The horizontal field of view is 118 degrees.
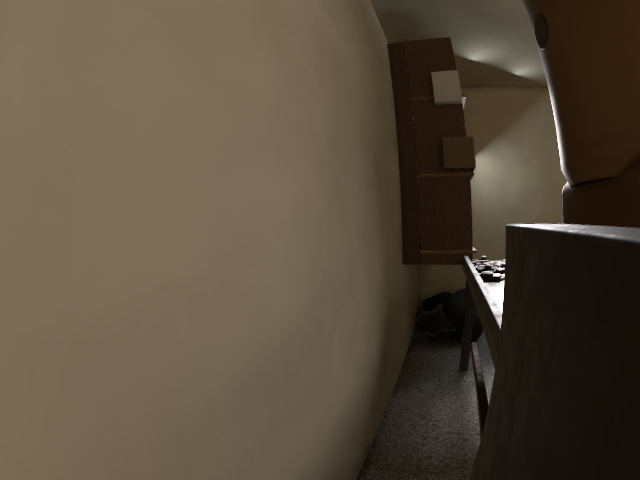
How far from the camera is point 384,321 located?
1540 mm

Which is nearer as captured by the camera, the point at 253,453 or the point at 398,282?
the point at 253,453

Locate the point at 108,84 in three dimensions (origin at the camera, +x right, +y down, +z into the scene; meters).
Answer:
(-0.219, -0.161, 0.242)

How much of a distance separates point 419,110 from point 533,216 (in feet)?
6.367

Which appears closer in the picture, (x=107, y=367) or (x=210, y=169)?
(x=107, y=367)

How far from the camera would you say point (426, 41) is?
75.75 inches

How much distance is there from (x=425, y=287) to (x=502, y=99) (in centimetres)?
235.7

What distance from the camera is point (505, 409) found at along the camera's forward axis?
429 mm

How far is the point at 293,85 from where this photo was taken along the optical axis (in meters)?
0.630

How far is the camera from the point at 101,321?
24.6cm

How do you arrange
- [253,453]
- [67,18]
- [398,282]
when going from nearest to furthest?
[67,18], [253,453], [398,282]

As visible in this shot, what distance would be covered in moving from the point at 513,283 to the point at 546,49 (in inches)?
19.19

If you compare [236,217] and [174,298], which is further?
[236,217]

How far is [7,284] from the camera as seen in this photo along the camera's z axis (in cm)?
15.8

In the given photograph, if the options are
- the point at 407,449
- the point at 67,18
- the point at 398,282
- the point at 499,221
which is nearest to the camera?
the point at 67,18

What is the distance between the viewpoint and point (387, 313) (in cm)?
161.6

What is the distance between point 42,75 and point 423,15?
241.7cm

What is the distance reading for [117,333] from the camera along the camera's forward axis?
26.2 centimetres

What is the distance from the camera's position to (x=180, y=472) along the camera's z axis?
30.5 centimetres

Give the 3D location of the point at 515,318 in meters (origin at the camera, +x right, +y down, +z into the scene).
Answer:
(0.341, 0.137, 0.456)

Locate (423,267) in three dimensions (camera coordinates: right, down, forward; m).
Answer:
(1.166, 0.310, 3.363)

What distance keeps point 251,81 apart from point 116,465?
592 millimetres

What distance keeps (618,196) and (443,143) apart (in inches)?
67.75
